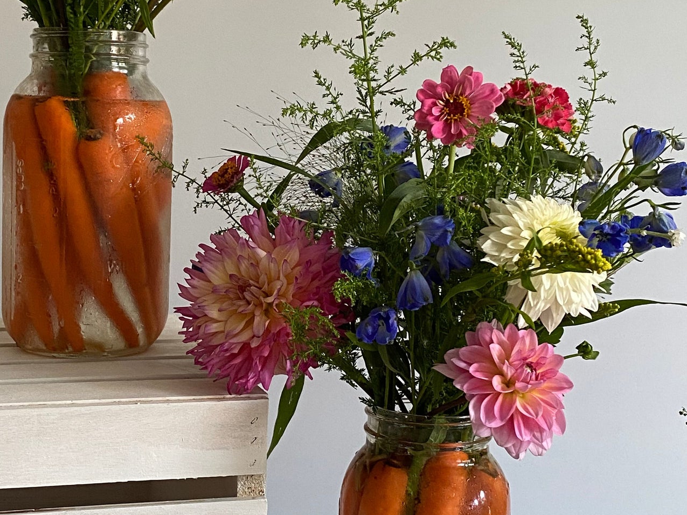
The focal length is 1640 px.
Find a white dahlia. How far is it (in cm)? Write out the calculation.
Location: (547, 232)
Endpoints: (508, 200), (573, 315)
Span in pixels = √((573 − 508)² + (315 − 200)²) = 132 px
Actual span ≈ 8.1 cm
Depth = focal length × actual span / span in pixels = 1640 × 8.1 / 132 = 100.6 cm
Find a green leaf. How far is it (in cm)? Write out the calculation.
Location: (286, 409)
Endpoints: (269, 453), (300, 374)
Span in pixels = √((300 − 269)² + (453 − 374)²) = 85 px
Actual span ≈ 5.8 cm
Depth = focal length × actual span / span in pixels = 1640 × 5.8 / 85 = 111.9 cm
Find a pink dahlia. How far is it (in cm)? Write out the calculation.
Location: (256, 299)
Endpoints: (210, 375), (301, 222)
Span in pixels = √((301 − 210)² + (375 − 222)²) = 178 px
Actual span ≈ 11.7 cm
Depth = focal length × actual span / span in pixels = 1640 × 11.7 / 178 = 107.8 cm
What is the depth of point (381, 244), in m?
1.05
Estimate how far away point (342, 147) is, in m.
1.10
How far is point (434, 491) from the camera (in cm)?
106.1
